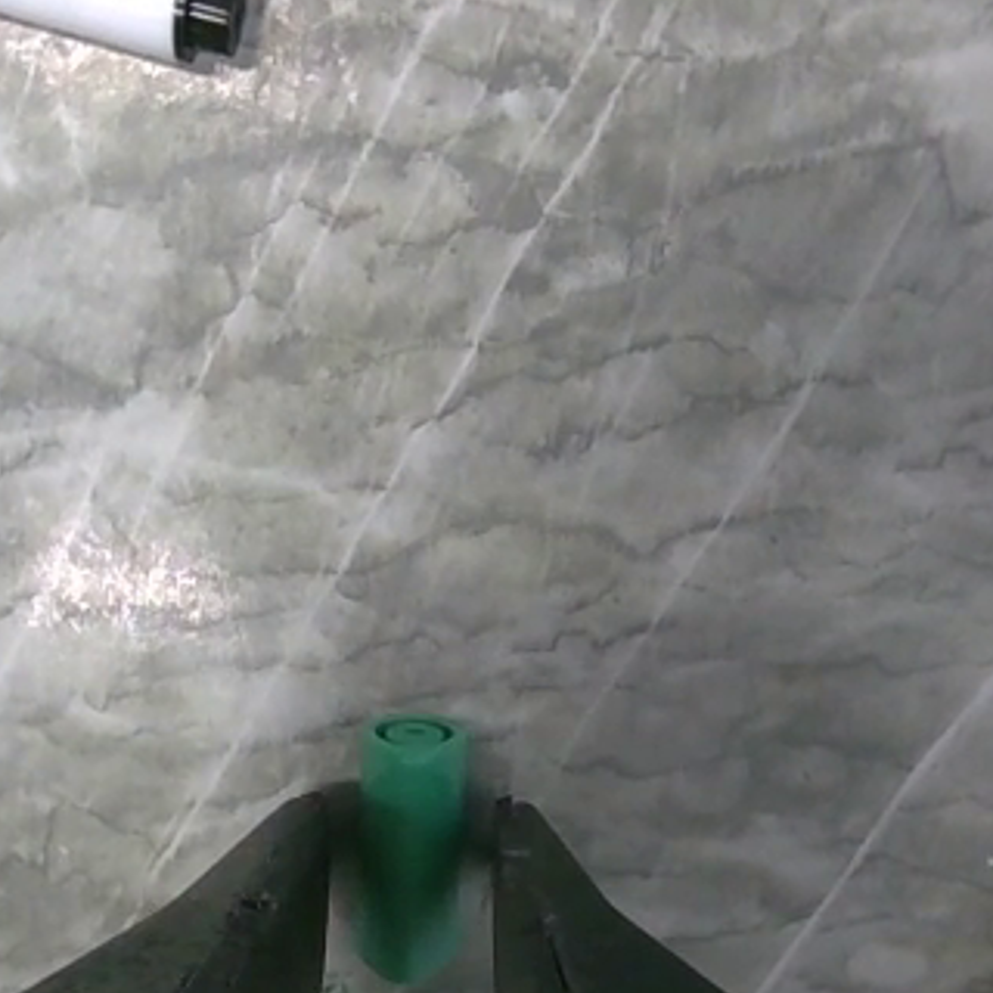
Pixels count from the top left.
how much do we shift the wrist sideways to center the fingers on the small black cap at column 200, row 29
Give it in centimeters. My estimate is 1.9 cm left.
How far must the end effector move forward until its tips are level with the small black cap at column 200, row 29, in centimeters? That'd be 4.0 cm.
